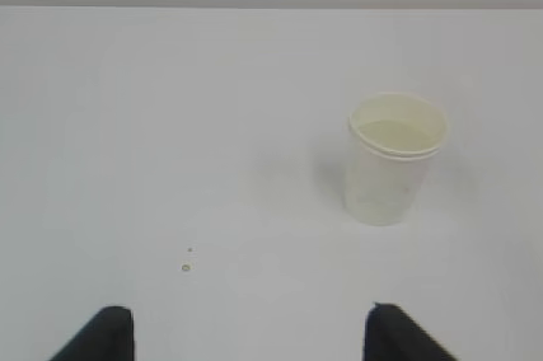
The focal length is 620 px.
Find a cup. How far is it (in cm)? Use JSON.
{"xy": [397, 129], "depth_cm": 50.4}
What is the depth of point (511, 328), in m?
0.434
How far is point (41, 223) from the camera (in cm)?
48.7
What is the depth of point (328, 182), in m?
0.532
